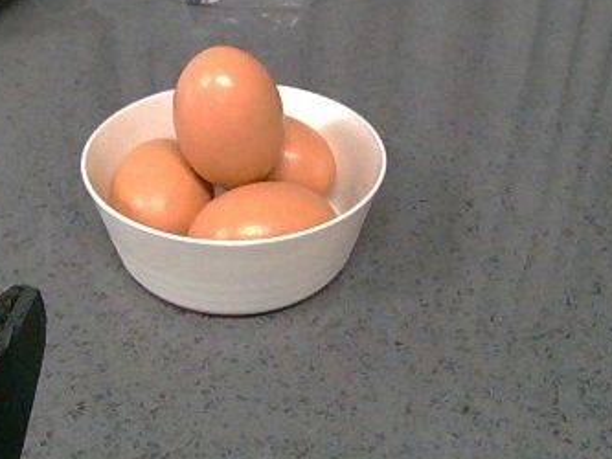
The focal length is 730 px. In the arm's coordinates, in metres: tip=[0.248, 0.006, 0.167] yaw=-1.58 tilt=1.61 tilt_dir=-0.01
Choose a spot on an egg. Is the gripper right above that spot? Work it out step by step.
Egg: at (228, 114)
Spot straight below the gripper: below the image
Error right in the image ≈ -0.024 m
Error up in the image ≈ 0.161 m
Image right, in the arm's axes = (cos(yaw), sin(yaw)) = (cos(-1.58), sin(-1.58)) = (-0.009, -1.000)
Image up, in the arm's axes = (-sin(yaw), cos(yaw)) = (1.000, -0.009)
Move = error right × image right + error up × image up = -0.024 × (-0.009, -1.000) + 0.161 × (1.000, -0.009) = (0.161, 0.023) m
Goal = tip + move = (0.248, 0.006) + (0.161, 0.023) = (0.409, 0.029) m
Distance to move = √(0.161² + 0.023²) = 0.163 m
Lined up (within 0.02 m)? 0.163 ≥ 0.02, so no
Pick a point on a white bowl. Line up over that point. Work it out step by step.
White bowl: at (254, 276)
Spot straight below the gripper: below the image
Error right in the image ≈ -0.015 m
Error up in the image ≈ 0.125 m
Image right, in the arm's axes = (cos(yaw), sin(yaw)) = (cos(-1.58), sin(-1.58)) = (-0.009, -1.000)
Image up, in the arm's axes = (-sin(yaw), cos(yaw)) = (1.000, -0.009)
Move = error right × image right + error up × image up = -0.015 × (-0.009, -1.000) + 0.125 × (1.000, -0.009) = (0.125, 0.014) m
Goal = tip + move = (0.248, 0.006) + (0.125, 0.014) = (0.373, 0.020) m
Distance to move = √(0.125² + 0.014²) = 0.126 m
Lined up to begin with (within 0.02 m)? 0.126 ≥ 0.02, so no
